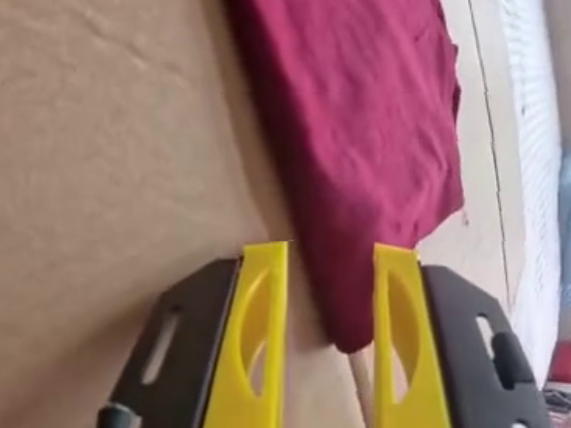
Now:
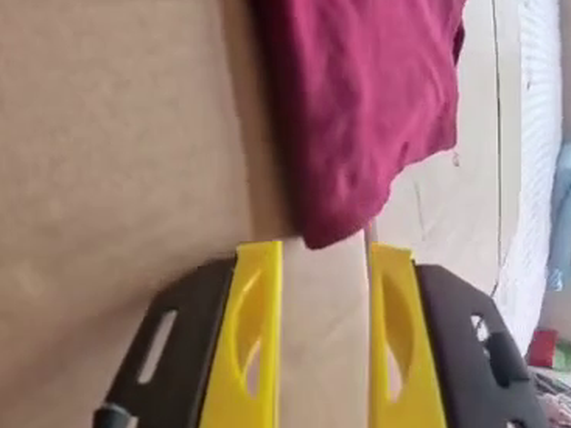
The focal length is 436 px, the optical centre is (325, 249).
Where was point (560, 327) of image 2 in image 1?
out of view
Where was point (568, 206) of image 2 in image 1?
out of view
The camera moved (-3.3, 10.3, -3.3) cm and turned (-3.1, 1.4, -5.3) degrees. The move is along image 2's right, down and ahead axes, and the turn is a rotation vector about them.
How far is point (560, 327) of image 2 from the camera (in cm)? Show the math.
Match in image 1: out of view, so can't triangulate
Estimated depth ≈ 369.6 cm
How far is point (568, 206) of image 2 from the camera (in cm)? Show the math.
Match in image 1: out of view, so can't triangulate
Estimated depth ≈ 264.9 cm
